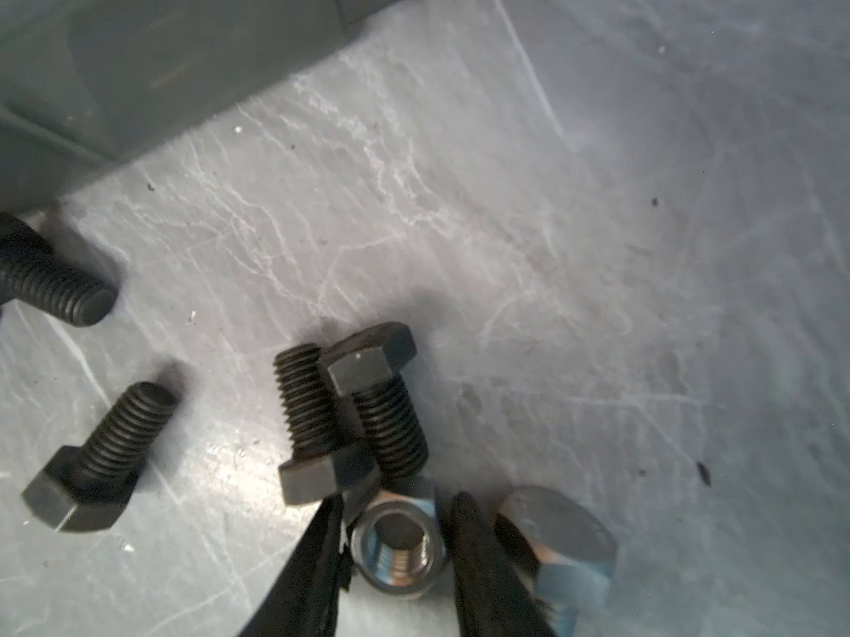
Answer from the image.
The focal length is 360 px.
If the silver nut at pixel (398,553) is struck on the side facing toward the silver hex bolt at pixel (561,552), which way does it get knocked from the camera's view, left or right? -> left
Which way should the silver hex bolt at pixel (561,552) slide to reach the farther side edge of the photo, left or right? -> left
